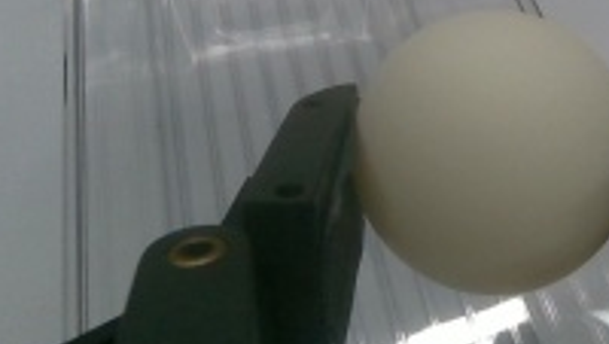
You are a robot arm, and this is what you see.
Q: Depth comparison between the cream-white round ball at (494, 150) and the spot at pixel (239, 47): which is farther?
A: The spot at pixel (239, 47)
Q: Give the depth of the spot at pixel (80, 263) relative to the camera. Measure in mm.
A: Around 169 mm
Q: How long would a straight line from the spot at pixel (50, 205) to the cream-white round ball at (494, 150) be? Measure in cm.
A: Around 17.1 cm
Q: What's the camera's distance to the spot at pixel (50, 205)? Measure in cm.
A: Around 21.1 cm
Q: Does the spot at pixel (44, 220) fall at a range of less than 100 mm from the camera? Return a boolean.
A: False
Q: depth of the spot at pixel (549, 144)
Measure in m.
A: Around 0.067 m
